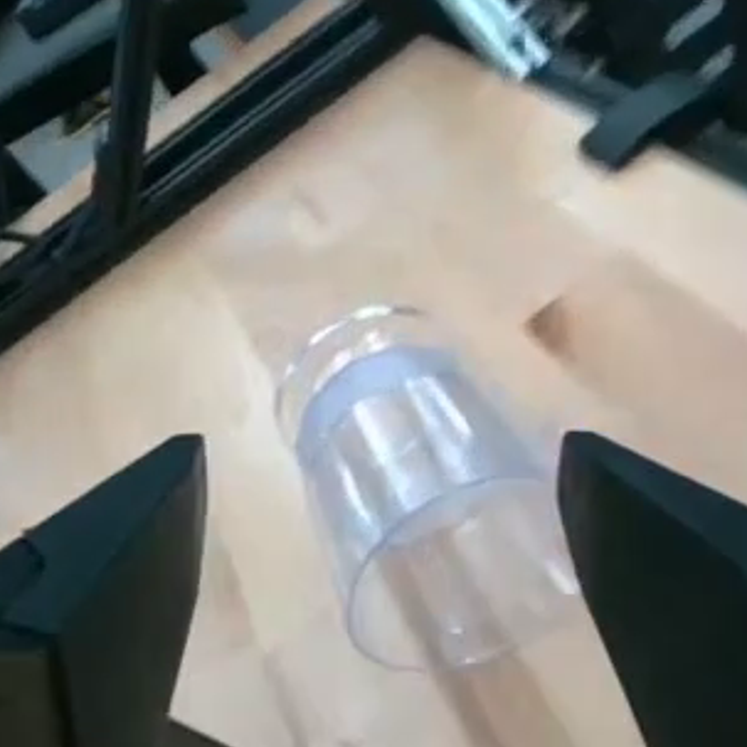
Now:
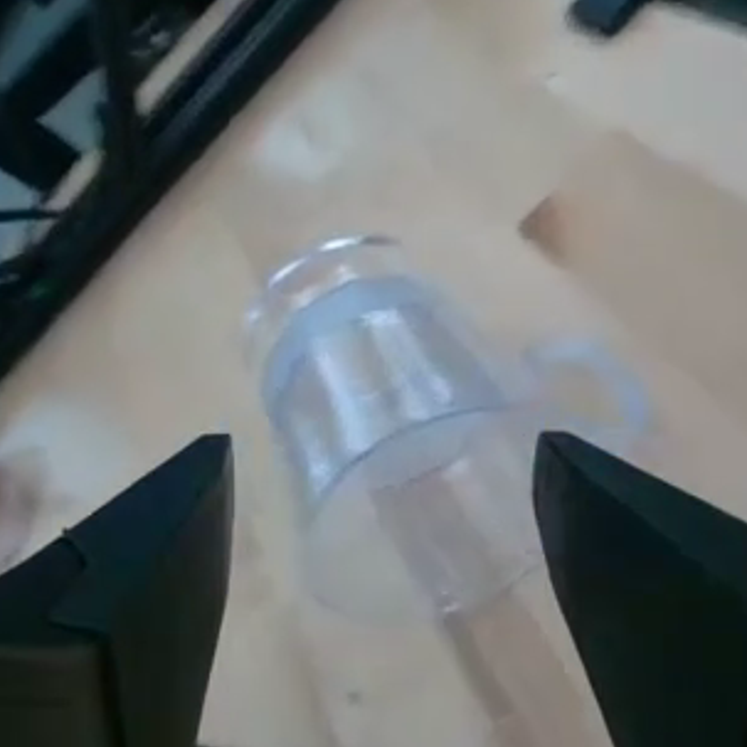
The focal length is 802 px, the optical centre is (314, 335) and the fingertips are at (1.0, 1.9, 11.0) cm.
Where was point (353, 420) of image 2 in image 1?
[399, 478]
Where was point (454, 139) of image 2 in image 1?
[462, 236]
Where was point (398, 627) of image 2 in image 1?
[397, 680]
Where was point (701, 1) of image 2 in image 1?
[703, 157]
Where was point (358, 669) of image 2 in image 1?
[352, 720]
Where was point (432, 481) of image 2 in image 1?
[444, 540]
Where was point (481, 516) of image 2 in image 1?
[483, 575]
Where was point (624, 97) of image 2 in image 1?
[632, 225]
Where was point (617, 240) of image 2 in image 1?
[622, 347]
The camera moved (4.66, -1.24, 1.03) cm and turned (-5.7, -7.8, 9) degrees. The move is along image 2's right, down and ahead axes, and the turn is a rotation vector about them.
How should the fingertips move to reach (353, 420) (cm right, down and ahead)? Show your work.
Same point in image 1: (399, 478)
Lens distortion: small
Corrected for the turn = (399, 478) rotated by (5.7, 7.8, -9) degrees = (525, 376)
Parallax in x = 525 − 353 = 172 px
Pixels from centre = 525 − 314 = 211 px
Depth = (focal length × move right − pixels from centre × move ahead) ÷ parallax = (802 × 4.66 − 211 × 1.03) ÷ 172 = (3737.32 − 217.33) ÷ 172 = 3519.99 ÷ 172 = 20.5 cm
Right of the camera = (x − centre x) × depth ÷ focal length = (353 − 314) × 20.5 ÷ 802 = 1.0 cm
Down from the camera = (y − centre y) × depth ÷ focal length = (420 − 335) × 20.5 ÷ 802 = 2.2 cm
From the fingertips = (right, down, depth) − fingertips = (1.0, 2.2, 20.5) − (1.0, 1.9, 11.0) = (0.0, 0.3, 9.5) cm
Between the fingers? no
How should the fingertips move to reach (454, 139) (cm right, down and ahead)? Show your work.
Same point in image 1: (462, 236)
Lens distortion: small
Corrected for the turn = (462, 236) rotated by (5.7, 7.8, -9) degrees = (557, 117)
Parallax in x = 557 − 454 = 103 px
Pixels from centre = 557 − 314 = 243 px
Depth = (focal length × move right − pixels from centre × move ahead) ÷ parallax = (802 × 4.66 − 243 × 1.03) ÷ 103 = (3737.32 − 250.29) ÷ 103 = 3487.03 ÷ 103 = 33.9 cm
Right of the camera = (x − centre x) × depth ÷ focal length = (454 − 314) × 33.9 ÷ 802 = 5.9 cm
Down from the camera = (y − centre y) × depth ÷ focal length = (139 − 335) × 33.9 ÷ 802 = -8.3 cm
From the fingertips = (right, down, depth) − fingertips = (5.9, -8.3, 33.9) − (1.0, 1.9, 11.0) = (4.9, -10.2, 22.9) cm
Between the fingers? no
